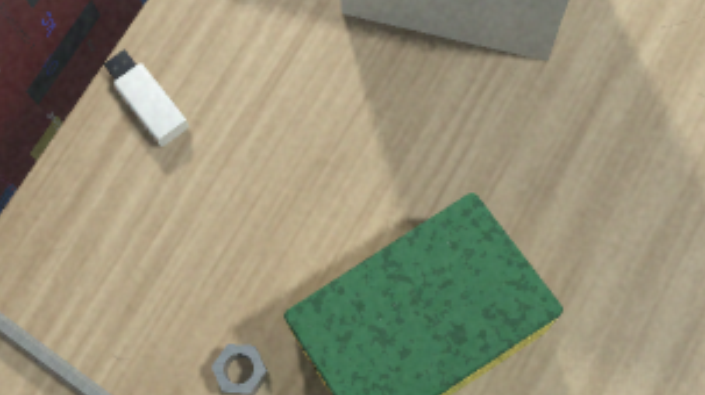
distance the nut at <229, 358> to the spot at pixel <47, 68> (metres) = 0.64
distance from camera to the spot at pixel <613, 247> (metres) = 0.38
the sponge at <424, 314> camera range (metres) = 0.34
